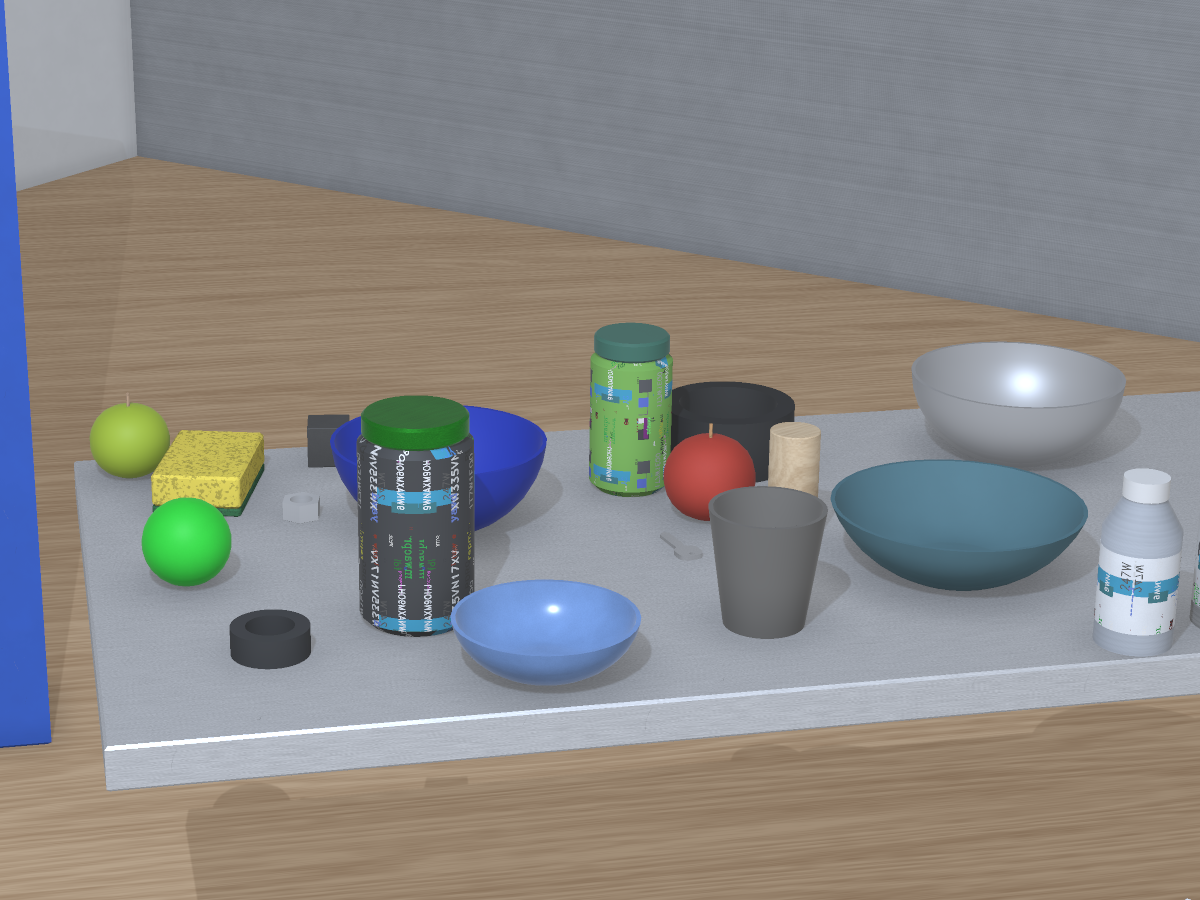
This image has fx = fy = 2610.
Question: What's the distance to the bowl seen at (958, 521) from the camera position (feet)?
Answer: Approximately 6 ft.

Question: Let me know the depth of the ball seen at (186, 541). In feet, please.
Answer: That's 6 ft.

Question: the key seen at (681, 548) further than 4 ft from cam
Answer: Yes.

Question: Estimate how far from the lens the point at (859, 73) is. In feet, please.
Answer: Its depth is about 16 ft.

Question: Tell me the distance from the viewpoint to the point at (478, 643). In feet, please.
Answer: 5 ft from the camera.

Question: Give me the depth of the point at (33, 154). In feet, please.
Answer: 18 ft.

